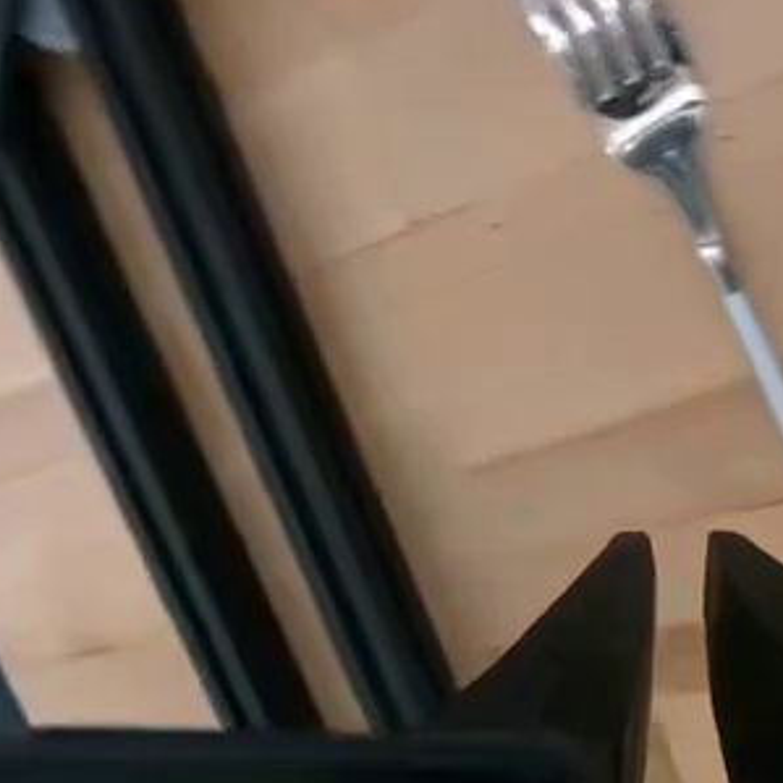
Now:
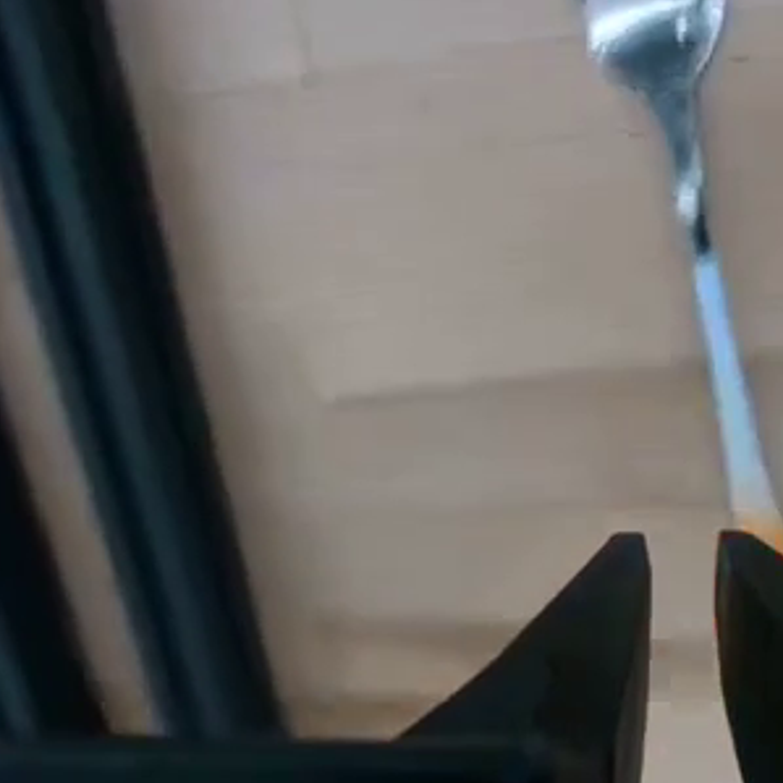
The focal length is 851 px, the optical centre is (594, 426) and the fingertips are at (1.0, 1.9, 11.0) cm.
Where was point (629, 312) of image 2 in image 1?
[685, 351]
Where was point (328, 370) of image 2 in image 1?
[464, 445]
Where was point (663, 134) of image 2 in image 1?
[680, 207]
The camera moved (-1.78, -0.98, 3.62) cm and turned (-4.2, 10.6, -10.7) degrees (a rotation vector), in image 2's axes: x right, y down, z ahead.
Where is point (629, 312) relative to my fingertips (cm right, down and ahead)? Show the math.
Match in image 1: (685, 351)
Lens distortion: small
With the camera's turn undone = (685, 351) rotated by (4.2, -10.6, 10.7) degrees = (546, 292)
Disparity in x = 546 − 629 = -83 px
Pixels from centre = 546 − 594 = -48 px
Depth = (focal length × move right − pixels from centre × move ahead) / disparity = (851 × (-1.78) − (-48) × 3.62) / (-83) = (-1514.78 − (-173.76)) / (-83) = -1341.02 / (-83) = 16.2 cm
Right of the camera = (x − centre x) × depth / focal length = (629 − 594) × 16.2 / 851 = 0.7 cm
Down from the camera = (y − centre y) × depth / focal length = (312 − 426) × 16.2 / 851 = -2.2 cm
Offset = (right, down, depth) − fingertips = (0.7, -2.2, 16.2) − (1.0, 1.9, 11.0) = (-0.3, -4.1, 5.2) cm
Between the fingers? no
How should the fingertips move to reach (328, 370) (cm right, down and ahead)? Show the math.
Match in image 1: (464, 445)
Lens distortion: small
With the camera's turn undone = (464, 445) rotated by (4.2, -10.6, 10.7) degrees = (301, 341)
Disparity in y = 341 − 370 = -29 px
Pixels from centre = 341 − 426 = -85 px
Depth = (focal length × move down − pixels from centre × move ahead) / disparity = (851 × (-0.98) − (-85) × 3.62) / (-29) = (-833.98 − (-307.7)) / (-29) = -526.28 / (-29) = 18.1 cm
Right of the camera = (x − centre x) × depth / focal length = (328 − 594) × 18.1 / 851 = -5.7 cm
Down from the camera = (y − centre y) × depth / focal length = (370 − 426) × 18.1 / 851 = -1.2 cm
Offset = (right, down, depth) − fingertips = (-5.7, -1.2, 18.1) − (1.0, 1.9, 11.0) = (-6.7, -3.1, 7.1) cm
Between the fingers? no
